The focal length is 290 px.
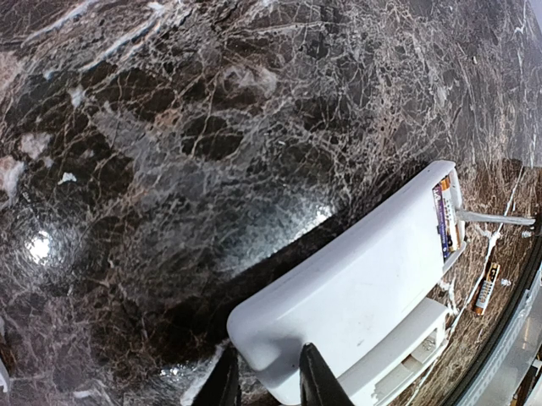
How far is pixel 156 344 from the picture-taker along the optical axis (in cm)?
9.1

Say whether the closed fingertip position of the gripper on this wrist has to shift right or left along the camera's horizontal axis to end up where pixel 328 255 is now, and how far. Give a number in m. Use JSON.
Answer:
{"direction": "right", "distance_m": 0.020}

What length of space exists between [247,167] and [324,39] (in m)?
0.063

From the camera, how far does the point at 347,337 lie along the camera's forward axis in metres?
0.101

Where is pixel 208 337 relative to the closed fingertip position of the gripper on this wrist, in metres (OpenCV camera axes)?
(-0.023, -0.005, 0.006)

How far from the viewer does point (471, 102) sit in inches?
5.96

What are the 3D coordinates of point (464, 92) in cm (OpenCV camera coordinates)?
(12.9, -7.2, 14.7)

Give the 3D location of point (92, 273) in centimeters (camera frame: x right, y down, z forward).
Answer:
(-5.5, 2.2, 8.0)

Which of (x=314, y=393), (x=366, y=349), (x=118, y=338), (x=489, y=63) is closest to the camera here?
(x=314, y=393)

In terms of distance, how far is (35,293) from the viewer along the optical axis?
7.2 cm

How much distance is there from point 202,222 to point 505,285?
0.296 metres

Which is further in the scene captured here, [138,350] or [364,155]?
[364,155]

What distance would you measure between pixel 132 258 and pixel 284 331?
0.054 metres

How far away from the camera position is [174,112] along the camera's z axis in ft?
0.281

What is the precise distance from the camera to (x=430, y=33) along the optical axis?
0.427 feet

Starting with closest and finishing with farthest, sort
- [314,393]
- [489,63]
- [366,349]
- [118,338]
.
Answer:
[314,393], [118,338], [366,349], [489,63]

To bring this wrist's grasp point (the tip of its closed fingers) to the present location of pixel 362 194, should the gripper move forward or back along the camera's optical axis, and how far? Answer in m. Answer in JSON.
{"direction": "forward", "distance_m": 0.025}

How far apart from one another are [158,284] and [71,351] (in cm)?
4.4

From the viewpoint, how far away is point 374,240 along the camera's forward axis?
0.330 ft

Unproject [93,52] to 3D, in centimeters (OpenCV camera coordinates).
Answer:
(-5.4, -4.8, 7.2)

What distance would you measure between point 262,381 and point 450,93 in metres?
0.179

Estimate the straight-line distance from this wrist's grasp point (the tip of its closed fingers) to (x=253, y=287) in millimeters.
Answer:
27

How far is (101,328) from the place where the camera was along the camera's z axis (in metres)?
0.082

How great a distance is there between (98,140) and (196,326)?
71 millimetres

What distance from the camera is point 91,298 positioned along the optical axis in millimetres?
80

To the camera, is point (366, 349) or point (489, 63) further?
point (489, 63)
